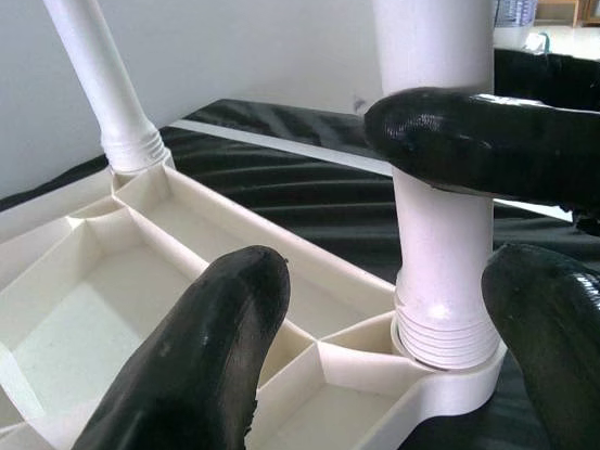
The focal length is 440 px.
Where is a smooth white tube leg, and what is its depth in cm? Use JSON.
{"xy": [131, 141], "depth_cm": 35.6}
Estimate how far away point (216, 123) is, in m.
0.607
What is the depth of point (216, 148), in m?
0.547
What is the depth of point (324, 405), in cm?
22.2
